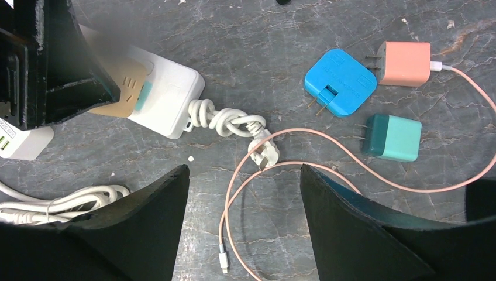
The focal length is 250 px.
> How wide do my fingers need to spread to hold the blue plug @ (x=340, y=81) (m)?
Looks like 0.065 m.
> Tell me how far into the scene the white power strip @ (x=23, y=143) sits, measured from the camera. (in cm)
28.9 cm, roughly.
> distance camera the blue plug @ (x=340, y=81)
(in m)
It's 0.265 m away.
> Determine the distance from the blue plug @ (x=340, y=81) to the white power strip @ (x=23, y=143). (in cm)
Around 36.3 cm.
